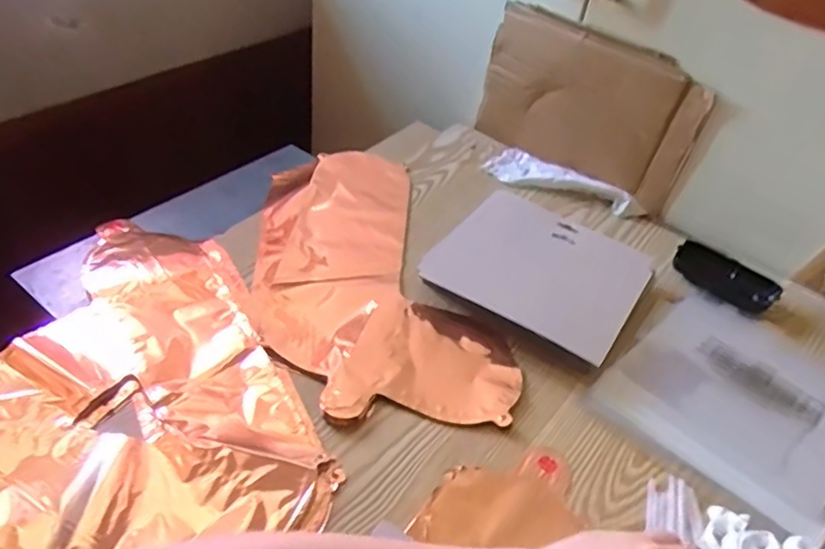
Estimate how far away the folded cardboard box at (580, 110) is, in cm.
76.8
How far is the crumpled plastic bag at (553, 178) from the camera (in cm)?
79.9
